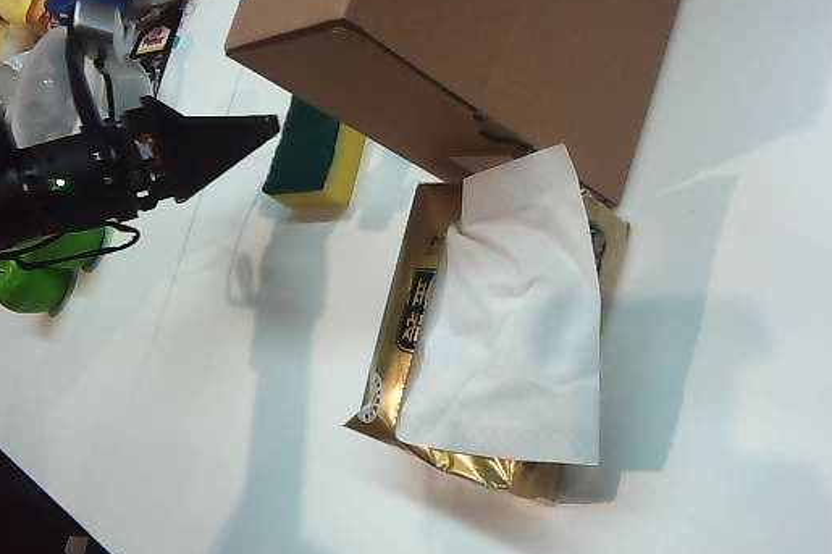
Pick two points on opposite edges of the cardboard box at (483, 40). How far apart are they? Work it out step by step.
Real span ≈ 19.6 cm
Edge pixels: (238, 8), (659, 64)
Apparent span = √((659 - 238)² + (64 - 8)²) = 425 px
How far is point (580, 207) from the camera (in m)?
0.296
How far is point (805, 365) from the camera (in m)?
0.276
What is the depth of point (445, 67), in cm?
26.9
